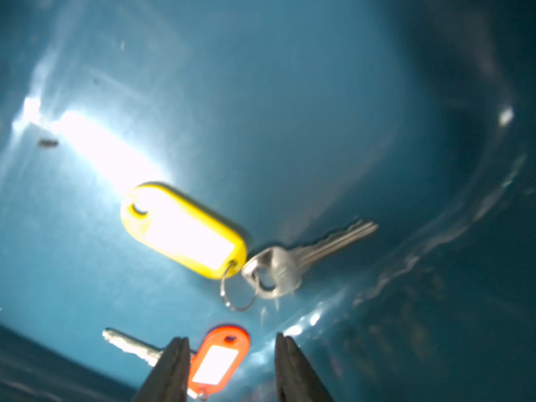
### In this picture, how far from the camera is the orange-red tag seen at (224,349)? In m, please.
0.123 m

### I'm curious how long the yellow tag seen at (160,217) is. In m, please.
0.049 m

### What's the as-the-crow-flies distance from the yellow tag seen at (160,217) to the orange-red tag seen at (224,349)? In m, please.
0.070 m

### What's the camera's distance to the yellow tag seen at (160,217)? In m, please.
0.093 m

